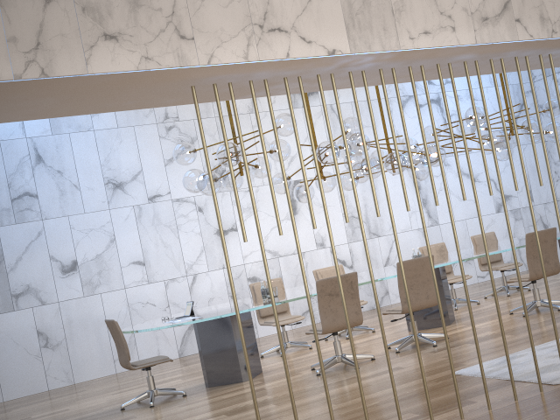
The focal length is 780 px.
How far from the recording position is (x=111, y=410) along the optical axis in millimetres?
8568

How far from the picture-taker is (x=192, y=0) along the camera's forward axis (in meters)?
4.52

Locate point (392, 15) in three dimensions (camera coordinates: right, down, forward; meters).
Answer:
(0.73, -1.26, 5.04)

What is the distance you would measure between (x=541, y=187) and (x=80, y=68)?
515 inches

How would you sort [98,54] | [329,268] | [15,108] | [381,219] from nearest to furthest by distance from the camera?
[98,54] < [15,108] < [329,268] < [381,219]

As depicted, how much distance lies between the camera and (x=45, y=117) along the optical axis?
508cm

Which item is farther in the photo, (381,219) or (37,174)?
(381,219)

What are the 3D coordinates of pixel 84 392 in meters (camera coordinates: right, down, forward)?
(-2.63, 2.46, 10.55)

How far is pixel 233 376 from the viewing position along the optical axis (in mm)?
8707

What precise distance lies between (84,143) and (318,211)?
161 inches

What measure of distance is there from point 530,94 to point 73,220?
373 inches

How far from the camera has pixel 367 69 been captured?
5.46m

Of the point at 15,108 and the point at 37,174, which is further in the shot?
the point at 37,174

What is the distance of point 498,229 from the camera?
1507 centimetres

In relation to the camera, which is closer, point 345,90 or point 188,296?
point 188,296

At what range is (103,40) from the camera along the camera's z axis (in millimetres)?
4290

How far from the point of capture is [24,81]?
164 inches

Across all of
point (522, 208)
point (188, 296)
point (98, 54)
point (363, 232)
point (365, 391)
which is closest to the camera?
point (98, 54)

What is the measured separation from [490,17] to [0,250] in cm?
850

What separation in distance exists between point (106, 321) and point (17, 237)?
3718mm

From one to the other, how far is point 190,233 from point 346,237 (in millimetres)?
2843

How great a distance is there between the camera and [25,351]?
11.5 m

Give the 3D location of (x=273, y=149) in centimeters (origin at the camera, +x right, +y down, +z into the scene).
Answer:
(-8, -75, 964)
